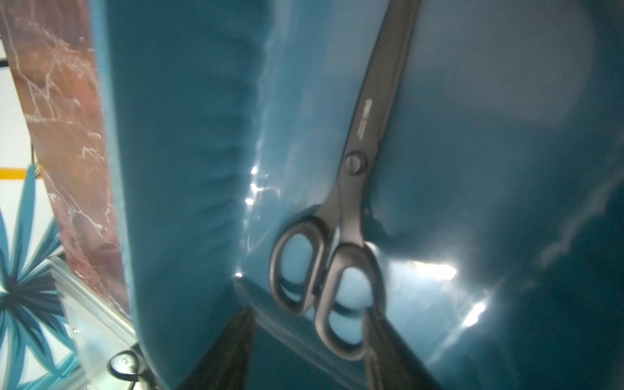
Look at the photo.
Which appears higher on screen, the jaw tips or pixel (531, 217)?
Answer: pixel (531, 217)
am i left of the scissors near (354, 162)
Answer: yes
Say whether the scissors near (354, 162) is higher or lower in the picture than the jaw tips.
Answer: higher
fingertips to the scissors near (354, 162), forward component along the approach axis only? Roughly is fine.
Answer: 0.03 metres
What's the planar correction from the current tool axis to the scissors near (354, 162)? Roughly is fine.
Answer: right: 0.02 metres, up: 0.05 metres
